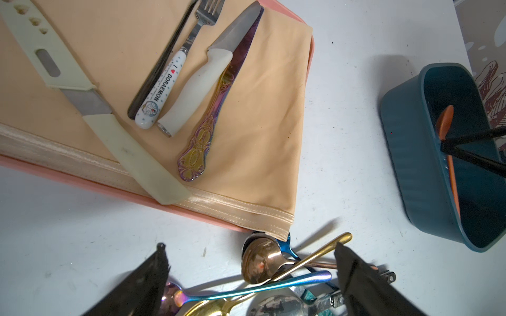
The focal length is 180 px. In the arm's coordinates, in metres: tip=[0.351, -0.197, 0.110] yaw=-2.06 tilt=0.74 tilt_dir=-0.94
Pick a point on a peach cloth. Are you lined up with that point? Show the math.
Peach cloth: pixel (246, 136)
Spot straight below the gripper: (220, 226)
Error right in the image: about 0.028 m
Error up in the image: about 0.088 m
Image right, in the arm's axes = (cos(yaw), sin(yaw)) = (cos(-2.06), sin(-2.06)) = (-0.470, -0.883)
Image up, in the arm's axes = (-sin(yaw), cos(yaw)) = (0.883, -0.470)
Move = error right * image right + error up * image up = 0.028 * (-0.470, -0.883) + 0.088 * (0.883, -0.470) = (0.065, -0.066) m
New position = tip + move = (0.351, -0.197) + (0.065, -0.066) = (0.416, -0.263) m
Distance to move = sqrt(0.065^2 + (-0.066)^2) = 0.093 m
Lined up (within 0.02 m)? 0.093 >= 0.02, so no
